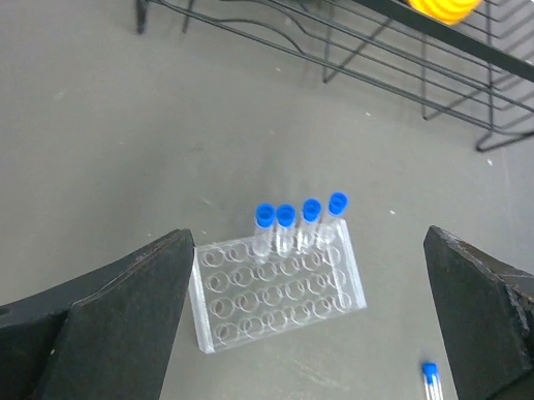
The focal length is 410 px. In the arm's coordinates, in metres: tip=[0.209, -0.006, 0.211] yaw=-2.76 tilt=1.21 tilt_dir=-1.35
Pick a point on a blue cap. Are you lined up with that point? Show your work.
Blue cap: at (265, 211)
Spot straight below the gripper: (212, 280)
Offset right in the image ≈ 0.018 m
Offset up in the image ≈ 0.040 m
Image right, in the arm's axes = (cos(yaw), sin(yaw)) = (cos(-2.76), sin(-2.76)) = (-0.928, -0.372)
Image up, in the arm's axes = (-sin(yaw), cos(yaw)) = (0.372, -0.928)
Move = offset right · image right + offset up · image up = 0.018 · (-0.928, -0.372) + 0.040 · (0.372, -0.928) = (-0.002, -0.044) m
Target = tip + move = (0.209, -0.006) + (-0.002, -0.044) = (0.207, -0.050) m
Length of the move = √((-0.002)² + (-0.044)²) = 0.044 m
Lined up (within 0.02 m)? 0.044 ≥ 0.02, so no
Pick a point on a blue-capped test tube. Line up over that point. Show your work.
Blue-capped test tube: at (431, 376)
Spot straight below the gripper: (212, 280)
Offset right in the image ≈ 0.205 m
Offset up in the image ≈ -0.081 m
Image right, in the arm's axes = (cos(yaw), sin(yaw)) = (cos(-2.76), sin(-2.76)) = (-0.928, -0.372)
Image up, in the arm's axes = (-sin(yaw), cos(yaw)) = (0.372, -0.928)
Move = offset right · image right + offset up · image up = 0.205 · (-0.928, -0.372) + (-0.081) · (0.372, -0.928) = (-0.220, -0.001) m
Target = tip + move = (0.209, -0.006) + (-0.220, -0.001) = (-0.011, -0.007) m
Length of the move = √((-0.220)² + (-0.001)²) = 0.220 m
Already lined up (within 0.02 m)? 0.220 ≥ 0.02, so no
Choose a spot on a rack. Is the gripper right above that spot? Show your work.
Rack: at (532, 66)
Spot straight below the gripper: (212, 280)
Offset right in the image ≈ 0.203 m
Offset up in the image ≈ 0.154 m
Image right, in the arm's axes = (cos(yaw), sin(yaw)) = (cos(-2.76), sin(-2.76)) = (-0.928, -0.372)
Image up, in the arm's axes = (-sin(yaw), cos(yaw)) = (0.372, -0.928)
Move = offset right · image right + offset up · image up = 0.203 · (-0.928, -0.372) + 0.154 · (0.372, -0.928) = (-0.131, -0.218) m
Target = tip + move = (0.209, -0.006) + (-0.131, -0.218) = (0.078, -0.224) m
Length of the move = √((-0.131)² + (-0.218)²) = 0.254 m
Lined up (within 0.02 m)? 0.254 ≥ 0.02, so no
